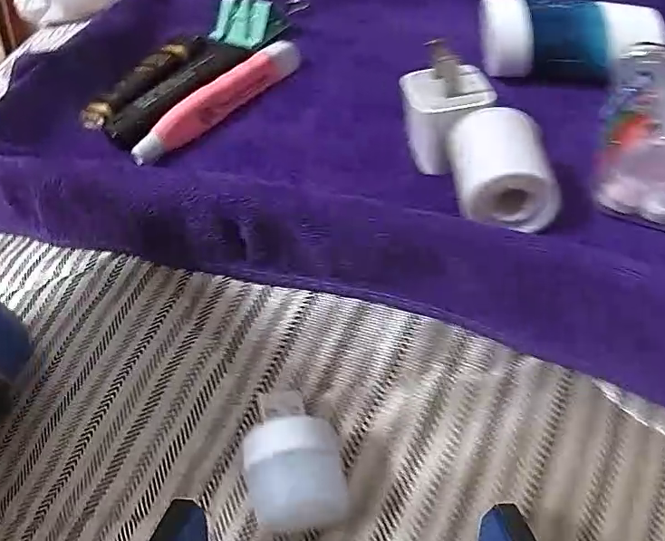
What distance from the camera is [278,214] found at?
14.9 centimetres

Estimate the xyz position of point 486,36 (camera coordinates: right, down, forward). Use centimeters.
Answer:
(6.4, -10.3, 21.9)

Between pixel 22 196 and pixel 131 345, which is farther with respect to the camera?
pixel 22 196

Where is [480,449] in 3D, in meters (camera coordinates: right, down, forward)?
(0.037, 0.044, 0.131)

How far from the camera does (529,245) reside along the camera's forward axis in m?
0.122

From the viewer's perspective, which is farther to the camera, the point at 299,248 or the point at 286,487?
the point at 299,248

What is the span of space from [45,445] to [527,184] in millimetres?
168

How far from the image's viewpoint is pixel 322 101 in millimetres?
235

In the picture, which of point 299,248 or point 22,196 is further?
point 22,196

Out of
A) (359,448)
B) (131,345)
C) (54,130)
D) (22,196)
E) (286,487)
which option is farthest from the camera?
(54,130)

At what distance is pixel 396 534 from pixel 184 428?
6.7 cm

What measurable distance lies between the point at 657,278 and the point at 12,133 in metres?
0.288

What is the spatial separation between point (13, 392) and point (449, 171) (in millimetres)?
173

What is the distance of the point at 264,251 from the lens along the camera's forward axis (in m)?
0.164

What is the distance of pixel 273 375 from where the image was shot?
0.156 meters

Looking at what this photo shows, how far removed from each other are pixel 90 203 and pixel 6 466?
95 millimetres

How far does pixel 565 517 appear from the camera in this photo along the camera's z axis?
0.379 feet

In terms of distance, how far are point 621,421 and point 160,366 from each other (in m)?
0.136

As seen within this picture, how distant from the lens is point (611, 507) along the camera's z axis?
11.4cm

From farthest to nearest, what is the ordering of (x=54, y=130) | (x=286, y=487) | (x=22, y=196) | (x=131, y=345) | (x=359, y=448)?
(x=54, y=130) → (x=22, y=196) → (x=131, y=345) → (x=359, y=448) → (x=286, y=487)

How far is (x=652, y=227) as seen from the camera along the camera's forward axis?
16.0 cm

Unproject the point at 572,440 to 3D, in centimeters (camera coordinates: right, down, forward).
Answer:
(6.1, 4.1, 12.7)

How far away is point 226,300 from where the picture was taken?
0.585ft
